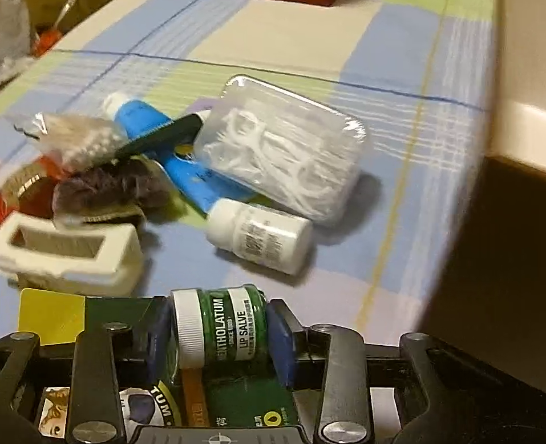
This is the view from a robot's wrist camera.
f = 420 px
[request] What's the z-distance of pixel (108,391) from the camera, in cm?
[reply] 6.6
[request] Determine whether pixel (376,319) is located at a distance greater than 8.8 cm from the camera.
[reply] Yes.
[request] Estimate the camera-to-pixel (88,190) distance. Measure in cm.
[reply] 20.9
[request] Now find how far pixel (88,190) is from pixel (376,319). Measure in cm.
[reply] 15.7
